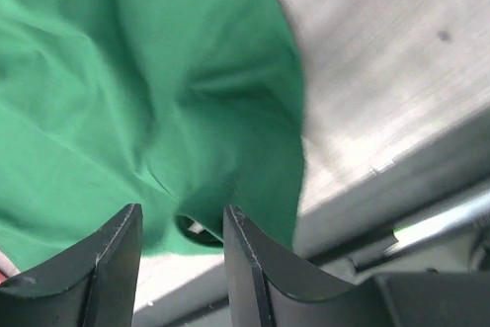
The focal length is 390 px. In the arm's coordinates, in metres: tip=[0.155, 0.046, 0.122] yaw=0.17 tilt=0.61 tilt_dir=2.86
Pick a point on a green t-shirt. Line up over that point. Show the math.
Green t-shirt: pixel (66, 75)
Where the gripper would land: (250, 139)
Error right in the image ≈ -0.179 m
Error up in the image ≈ -0.021 m (as if seen from straight overhead; perspective puts the point's pixel above the landing spot)
Image right, in the arm's axes = (cos(yaw), sin(yaw)) = (cos(0.17), sin(0.17)) = (0.986, 0.169)
Image up, in the arm's axes = (-sin(yaw), cos(yaw)) = (-0.169, 0.986)
Move = error right · image right + error up · image up = -0.179 · (0.986, 0.169) + (-0.021) · (-0.169, 0.986) = (-0.173, -0.051) m
Goal = tip + move = (0.155, 0.046) + (-0.173, -0.051) = (-0.018, -0.005) m
Length of the move = √((-0.173)² + (-0.051)²) = 0.180 m
Lined up already (within 0.02 m)? 0.180 ≥ 0.02, so no
